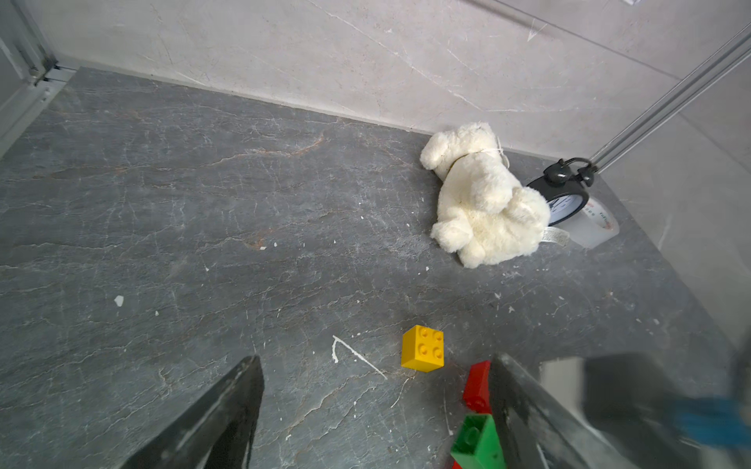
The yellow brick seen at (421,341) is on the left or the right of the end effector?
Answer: The yellow brick seen at (421,341)? right.
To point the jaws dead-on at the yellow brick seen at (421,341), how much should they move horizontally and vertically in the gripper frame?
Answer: It's 0.048 m right and 0.134 m down in the gripper's frame.
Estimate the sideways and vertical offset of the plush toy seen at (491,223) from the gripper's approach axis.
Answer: The alignment correction needed for the plush toy seen at (491,223) in the tool frame is 0.162 m right and 0.077 m down.
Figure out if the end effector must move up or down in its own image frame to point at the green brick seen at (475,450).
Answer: The gripper should go down.
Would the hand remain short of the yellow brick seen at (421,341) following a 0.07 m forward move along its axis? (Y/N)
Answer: Y
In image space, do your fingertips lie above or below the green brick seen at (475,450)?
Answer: The fingertips appear above the green brick seen at (475,450) in the photo.
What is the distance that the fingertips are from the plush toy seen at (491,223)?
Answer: That's about 0.319 m.
